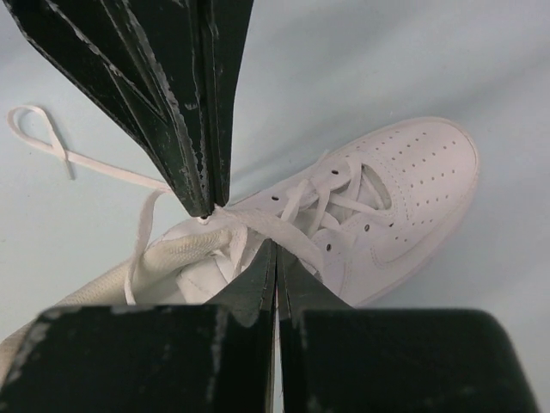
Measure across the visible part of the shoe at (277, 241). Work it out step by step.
Actual size ≈ 24.0 cm
Edges: (59, 304), (475, 186)
Size in pixels = sqrt((475 - 59)^2 + (304 - 186)^2) = 432 px
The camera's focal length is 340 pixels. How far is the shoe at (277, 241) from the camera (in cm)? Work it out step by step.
Distance = focal length * actual size / size in pixels = 340 * 24.0 / 432 = 18.9 cm
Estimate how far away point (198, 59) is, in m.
0.082
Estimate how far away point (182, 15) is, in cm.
7.3
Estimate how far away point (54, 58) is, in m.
0.098
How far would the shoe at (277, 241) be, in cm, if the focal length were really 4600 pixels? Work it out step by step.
Distance = focal length * actual size / size in pixels = 4600 * 24.0 / 432 = 255.6 cm
